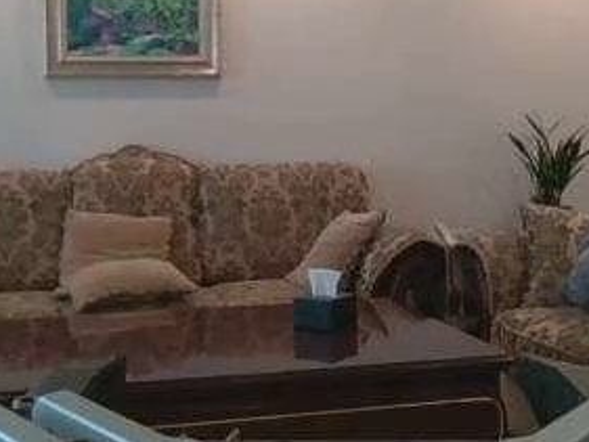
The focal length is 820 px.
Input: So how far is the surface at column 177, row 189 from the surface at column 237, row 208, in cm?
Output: 27.7 cm
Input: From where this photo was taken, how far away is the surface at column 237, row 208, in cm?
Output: 356.3 cm
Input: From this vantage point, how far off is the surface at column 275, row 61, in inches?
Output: 153.3 in
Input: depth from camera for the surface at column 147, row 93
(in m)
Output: 3.777 m
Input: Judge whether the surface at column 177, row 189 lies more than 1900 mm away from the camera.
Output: Yes
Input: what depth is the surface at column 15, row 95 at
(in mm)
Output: 3651 mm
